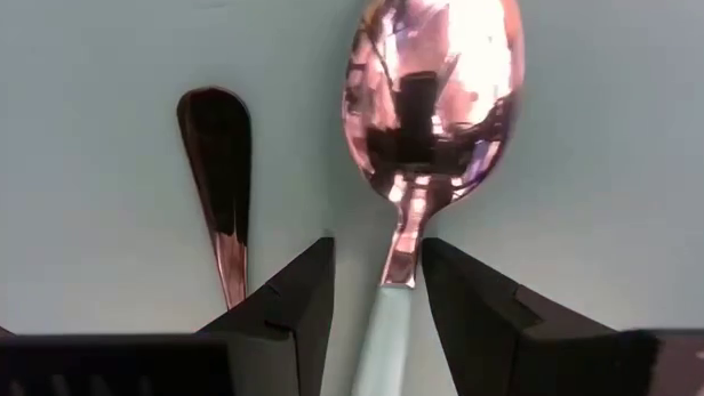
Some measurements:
[request] How far does point [398, 172] lie from the point of view of this shot?
[A] 0.3 inches
[B] 1.6 inches
[C] 0.8 inches
[D] 3.6 inches
[reply] D
[request] How far does point [132, 99] lie from the point of view of this shot?
[A] 5.9 inches
[B] 3.5 inches
[reply] B
[request] How far does point [154, 312] lie from the point of view of this shot?
[A] 4.5 inches
[B] 3.2 inches
[reply] A
[request] How far does point [290, 283] lie from the point of view of this shot?
[A] 1.6 inches
[B] 0.8 inches
[C] 2.9 inches
[reply] C
[request] How far does point [169, 29] lie from the point of view of this shot?
[A] 0.7 inches
[B] 3.2 inches
[C] 1.5 inches
[D] 6.9 inches
[reply] B
[request] How far does point [28, 236] lie from the point of view of this shot?
[A] 2.7 inches
[B] 4.1 inches
[reply] B
[request] What depth would a depth sensor at the camera report for point [113, 110]?
[A] 11.8 inches
[B] 3.5 inches
[C] 6.4 inches
[reply] B
